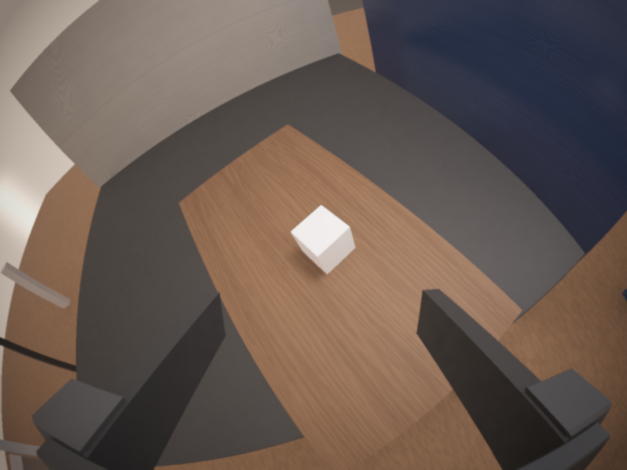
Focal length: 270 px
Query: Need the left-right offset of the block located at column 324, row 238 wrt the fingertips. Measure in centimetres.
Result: It's 1.1 centimetres right.
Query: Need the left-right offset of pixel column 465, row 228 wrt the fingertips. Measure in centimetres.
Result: It's 22.7 centimetres right.
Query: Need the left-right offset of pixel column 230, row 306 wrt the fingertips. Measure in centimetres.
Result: It's 13.5 centimetres left.
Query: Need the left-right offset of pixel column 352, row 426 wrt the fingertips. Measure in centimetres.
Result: It's 4.4 centimetres right.
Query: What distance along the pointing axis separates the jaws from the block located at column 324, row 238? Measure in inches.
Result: Around 9.7 inches to go.
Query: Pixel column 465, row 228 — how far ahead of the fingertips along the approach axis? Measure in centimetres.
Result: 26.2 centimetres from the fingertips.
